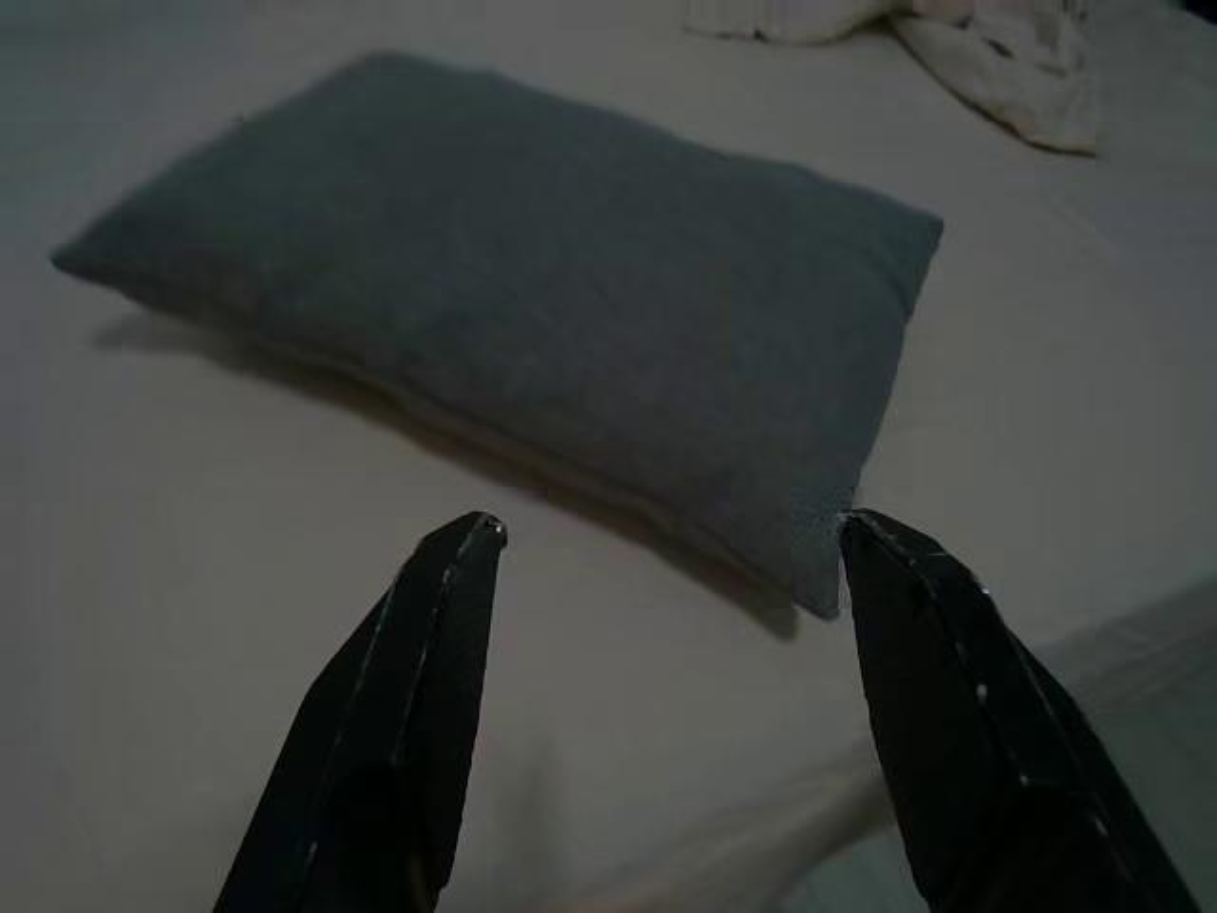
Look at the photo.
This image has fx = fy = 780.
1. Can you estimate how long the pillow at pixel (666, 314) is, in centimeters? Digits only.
36.0
